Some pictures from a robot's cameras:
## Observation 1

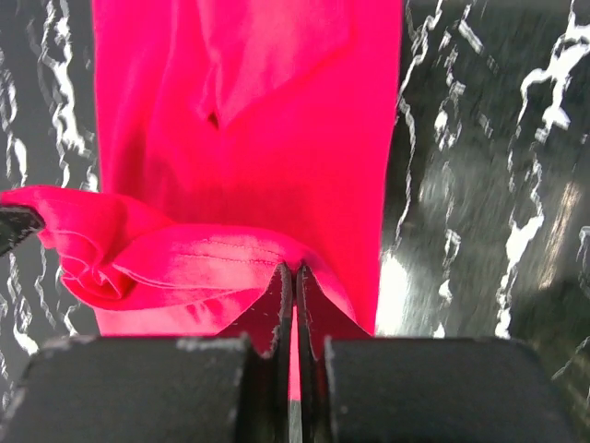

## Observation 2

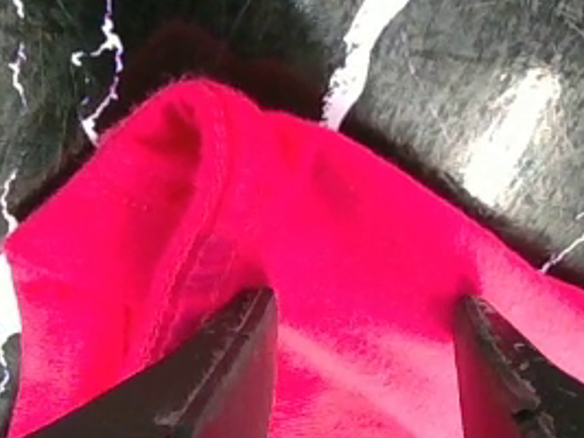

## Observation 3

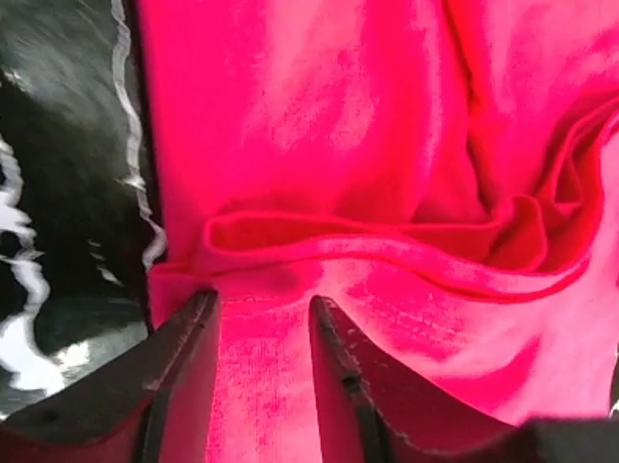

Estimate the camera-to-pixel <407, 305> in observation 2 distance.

0.153 m.

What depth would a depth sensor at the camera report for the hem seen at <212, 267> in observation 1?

0.173 m.

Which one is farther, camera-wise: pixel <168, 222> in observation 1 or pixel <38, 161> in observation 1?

Pixel <38, 161> in observation 1.

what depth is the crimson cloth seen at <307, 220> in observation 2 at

0.143 m.

